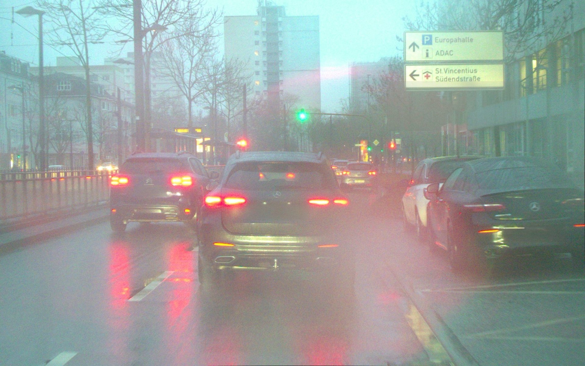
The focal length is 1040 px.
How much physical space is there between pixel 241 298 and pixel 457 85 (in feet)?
59.3

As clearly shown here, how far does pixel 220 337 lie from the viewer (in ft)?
36.6

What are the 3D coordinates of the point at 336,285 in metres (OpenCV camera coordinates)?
(0.50, 1.14, 11.33)

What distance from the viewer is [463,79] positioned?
2822 centimetres

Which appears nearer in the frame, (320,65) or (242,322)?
(242,322)

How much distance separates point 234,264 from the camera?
1131 centimetres

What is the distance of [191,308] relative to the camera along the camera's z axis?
1124 centimetres

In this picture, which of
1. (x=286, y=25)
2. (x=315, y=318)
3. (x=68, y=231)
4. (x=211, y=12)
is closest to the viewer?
(x=315, y=318)

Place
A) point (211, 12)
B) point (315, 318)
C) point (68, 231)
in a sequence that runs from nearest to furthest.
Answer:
1. point (315, 318)
2. point (68, 231)
3. point (211, 12)

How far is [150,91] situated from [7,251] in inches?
806

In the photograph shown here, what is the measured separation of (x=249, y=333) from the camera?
36.8 feet

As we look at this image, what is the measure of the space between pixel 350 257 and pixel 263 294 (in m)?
1.04

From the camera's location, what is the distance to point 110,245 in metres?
20.5

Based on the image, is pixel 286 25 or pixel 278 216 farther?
pixel 286 25

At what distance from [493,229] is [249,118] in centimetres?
337

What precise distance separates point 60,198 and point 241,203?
41.2ft

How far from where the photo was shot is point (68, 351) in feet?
27.7

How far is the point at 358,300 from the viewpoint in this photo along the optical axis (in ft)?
36.8

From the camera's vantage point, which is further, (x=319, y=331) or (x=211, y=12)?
(x=211, y=12)

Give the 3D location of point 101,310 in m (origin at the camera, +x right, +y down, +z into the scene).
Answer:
(-1.96, 1.35, 10.82)

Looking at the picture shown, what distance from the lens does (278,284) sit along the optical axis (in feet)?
37.2

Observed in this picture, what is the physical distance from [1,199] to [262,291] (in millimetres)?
8946

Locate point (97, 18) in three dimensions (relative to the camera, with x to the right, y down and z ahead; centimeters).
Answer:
(-561, -465, 3040)
